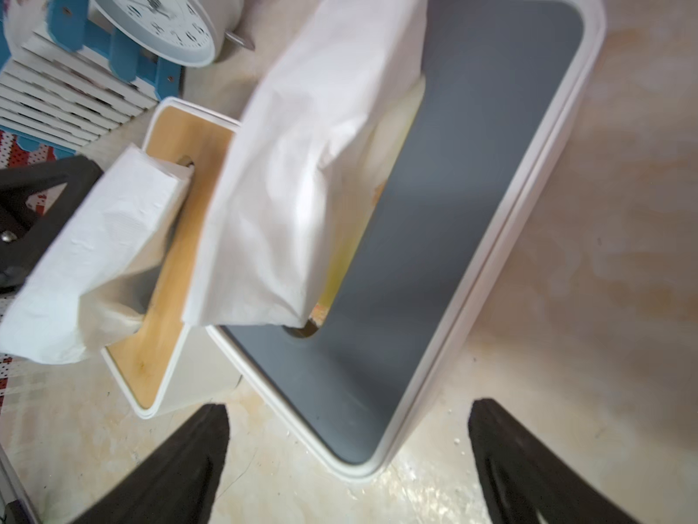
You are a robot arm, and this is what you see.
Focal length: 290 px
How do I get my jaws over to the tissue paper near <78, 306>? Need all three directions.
Left: 5.4in, up: 0.0in and forward: 2.4in
